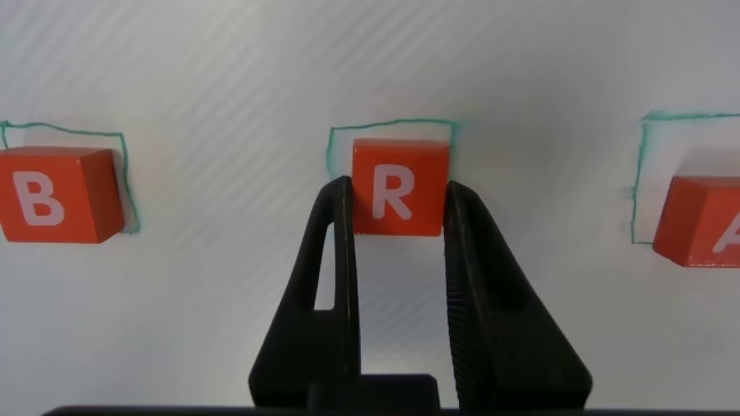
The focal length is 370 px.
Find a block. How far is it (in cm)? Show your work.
Pixel: (705, 220)
Edges: (696, 176), (696, 266)
Size in the image = 266 − 176 = 90 px
True size ≈ 3.1 cm
Depth = focal length × true size ÷ size in the image = 370 × 3.1 ÷ 90 = 12.7 cm
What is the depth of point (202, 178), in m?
0.13
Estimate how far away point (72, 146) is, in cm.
12.6
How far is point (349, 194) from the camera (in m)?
0.12
